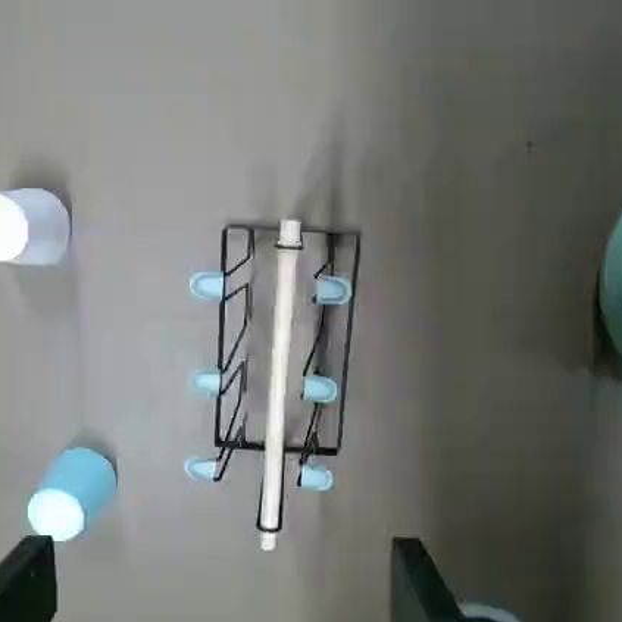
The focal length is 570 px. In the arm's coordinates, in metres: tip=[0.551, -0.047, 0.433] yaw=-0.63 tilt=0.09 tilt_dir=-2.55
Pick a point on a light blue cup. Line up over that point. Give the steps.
Light blue cup: pixel (80, 485)
Where the gripper would land: (268, 322)
Gap right in the picture ≈ -0.184 m
Gap up in the picture ≈ -0.153 m
Picture right, in the arm's axes = (cos(yaw), sin(yaw)) = (cos(-0.63), sin(-0.63)) = (0.808, -0.589)
Picture up, in the arm's axes = (-sin(yaw), cos(yaw)) = (0.589, 0.808)
Move = gap right * picture right + gap up * picture up = -0.184 * (0.808, -0.589) + (-0.153) * (0.589, 0.808) = (-0.239, -0.015) m
Goal = tip + move = (0.551, -0.047) + (-0.239, -0.015) = (0.312, -0.062) m
Distance to move = sqrt((-0.239)^2 + (-0.015)^2) = 0.239 m
Lined up to begin with (within 0.02 m)? 0.239 >= 0.02, so no
